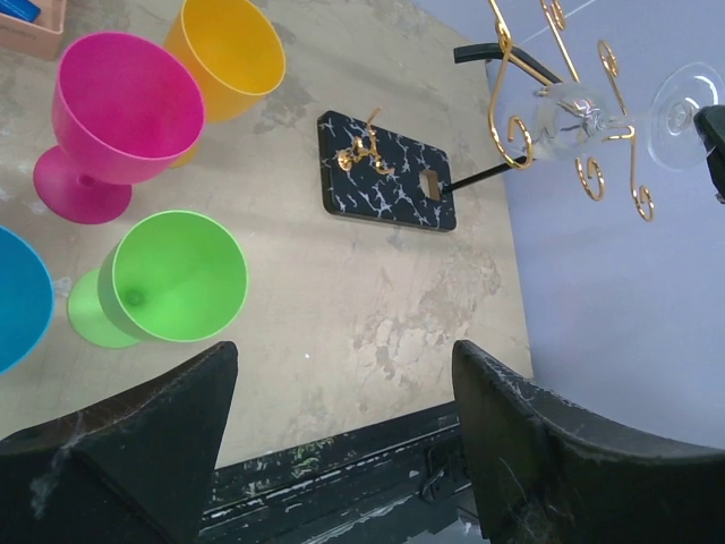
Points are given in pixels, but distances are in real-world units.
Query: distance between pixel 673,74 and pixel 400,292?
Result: About 42.2 cm.
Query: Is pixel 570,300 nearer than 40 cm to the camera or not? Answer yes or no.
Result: No
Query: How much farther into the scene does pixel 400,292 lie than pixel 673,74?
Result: By about 36.3 cm.
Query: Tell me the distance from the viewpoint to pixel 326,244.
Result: The depth is 56.6 cm.
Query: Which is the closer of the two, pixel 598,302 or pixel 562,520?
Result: Pixel 562,520.
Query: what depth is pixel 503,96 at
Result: It's about 97.0 cm away.
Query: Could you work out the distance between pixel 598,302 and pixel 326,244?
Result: The distance is about 54.2 cm.
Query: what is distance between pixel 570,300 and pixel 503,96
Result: 47.0 cm
